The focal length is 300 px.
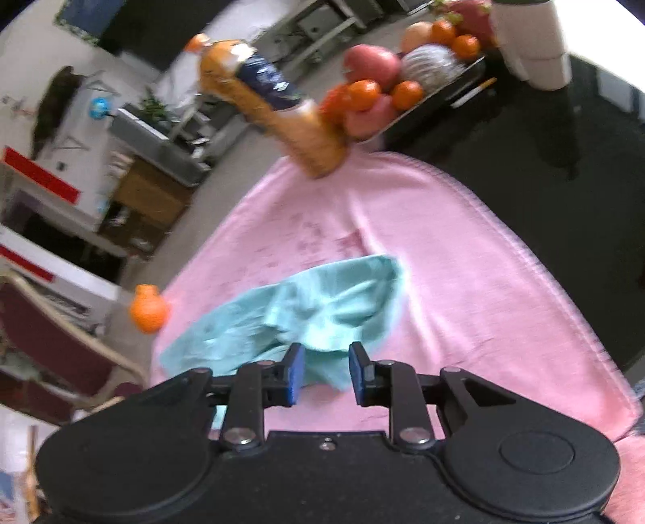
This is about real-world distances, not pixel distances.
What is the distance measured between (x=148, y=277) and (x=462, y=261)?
8.738ft

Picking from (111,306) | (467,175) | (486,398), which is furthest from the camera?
(111,306)

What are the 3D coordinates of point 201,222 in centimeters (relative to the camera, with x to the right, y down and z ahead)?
(-86.4, -38.3, 189.3)

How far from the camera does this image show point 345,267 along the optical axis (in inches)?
12.97

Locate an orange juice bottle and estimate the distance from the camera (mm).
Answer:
[279, 109], 355 mm

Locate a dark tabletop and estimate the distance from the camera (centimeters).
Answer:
(564, 192), 21.4 centimeters

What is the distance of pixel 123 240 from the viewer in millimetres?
2229

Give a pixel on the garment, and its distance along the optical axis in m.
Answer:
(305, 311), 0.349 m

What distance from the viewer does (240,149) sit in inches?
78.91

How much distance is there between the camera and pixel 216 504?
37mm

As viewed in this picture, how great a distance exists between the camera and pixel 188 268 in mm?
669

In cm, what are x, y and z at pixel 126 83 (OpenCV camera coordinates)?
(-157.6, -151.9, 156.0)

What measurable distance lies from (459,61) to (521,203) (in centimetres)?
23.1

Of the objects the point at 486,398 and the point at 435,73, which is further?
the point at 435,73

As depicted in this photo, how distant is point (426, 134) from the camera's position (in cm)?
35.6

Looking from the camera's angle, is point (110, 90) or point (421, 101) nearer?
point (421, 101)

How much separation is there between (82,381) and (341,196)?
0.894m

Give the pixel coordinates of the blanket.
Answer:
(464, 249)

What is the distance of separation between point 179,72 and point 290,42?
873 millimetres

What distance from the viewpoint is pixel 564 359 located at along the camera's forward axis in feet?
0.560

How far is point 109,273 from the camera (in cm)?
328.1
